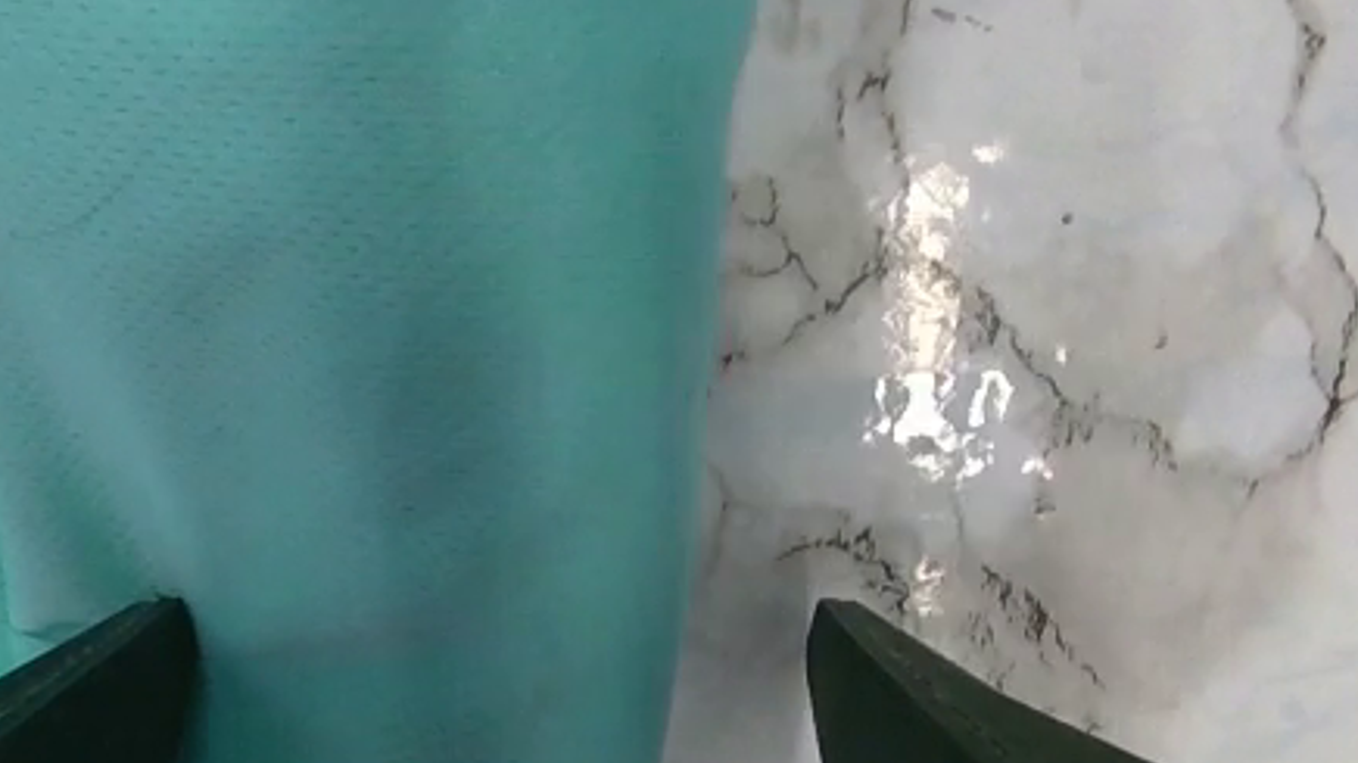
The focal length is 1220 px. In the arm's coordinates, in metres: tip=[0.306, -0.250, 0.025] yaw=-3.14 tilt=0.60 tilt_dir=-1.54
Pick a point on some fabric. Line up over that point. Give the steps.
Fabric: at (272, 63)
Spot straight below the gripper: (488, 629)
Gap right in the picture: about -0.017 m
Gap up in the picture: about 0.064 m
Picture right, in the arm's axes = (cos(yaw), sin(yaw)) = (cos(-3.14), sin(-3.14)) = (-1.000, -0.002)
Picture up, in the arm's axes = (-sin(yaw), cos(yaw)) = (0.002, -1.000)
Move = gap right * picture right + gap up * picture up = -0.017 * (-1.000, -0.002) + 0.064 * (0.002, -1.000) = (0.017, -0.064) m
Goal = tip + move = (0.306, -0.250) + (0.017, -0.064) = (0.323, -0.314) m
Length of the move = sqrt(0.017^2 + (-0.064)^2) = 0.066 m
Lined up to begin with (within 0.02 m)? 0.066 >= 0.02, so no
